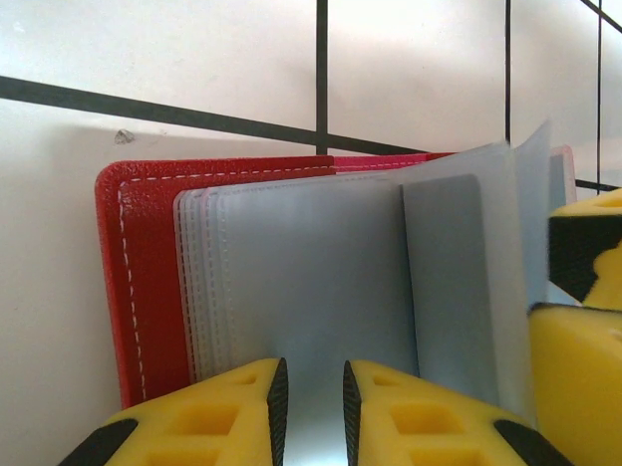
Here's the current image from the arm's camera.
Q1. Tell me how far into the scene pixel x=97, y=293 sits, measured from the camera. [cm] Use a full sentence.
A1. Pixel x=97, y=293 appears at a camera distance of 7.9 cm.

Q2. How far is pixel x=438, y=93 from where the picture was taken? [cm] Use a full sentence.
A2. From the lens, pixel x=438, y=93 is about 14.1 cm away.

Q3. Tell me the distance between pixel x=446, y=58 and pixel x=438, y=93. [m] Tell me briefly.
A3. Straight-line distance, pixel x=446, y=58 to pixel x=438, y=93: 0.014 m.

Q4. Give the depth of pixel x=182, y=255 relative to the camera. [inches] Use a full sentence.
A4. Seen from the camera, pixel x=182, y=255 lies at a depth of 3.2 in.

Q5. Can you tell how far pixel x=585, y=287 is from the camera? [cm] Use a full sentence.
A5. From the viewpoint of this photo, pixel x=585, y=287 is 9.4 cm away.

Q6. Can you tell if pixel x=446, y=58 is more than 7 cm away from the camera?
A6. yes

